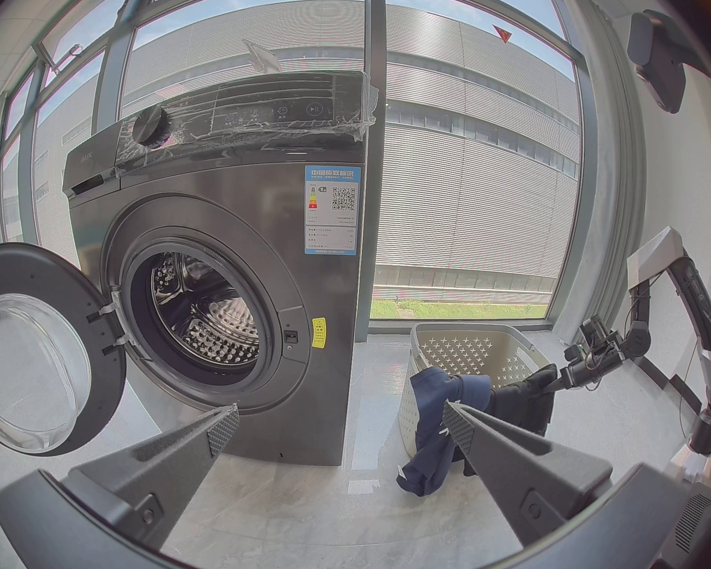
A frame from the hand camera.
6 inches: is the washing machine @ 269,228 farther than that from the camera? Reply YES or NO.
YES

Assess if the spot at pixel 215,403 is at a larger distance from the camera than the drum @ 201,312. Reply YES or NO.
NO

Which is the far one, the spot at pixel 198,306 or the spot at pixel 341,215?
the spot at pixel 198,306

Could you check if the spot at pixel 290,315 is closer to the camera than 30 inches? Reply YES or NO.
YES

How far into the scene is the spot at pixel 198,197, counting from the camera?
9.5 inches

5 inches — is the spot at pixel 332,253 closer than that to the camera? Reply YES or NO.
NO

Need depth of the spot at pixel 322,309 from the camera.
12.0 inches

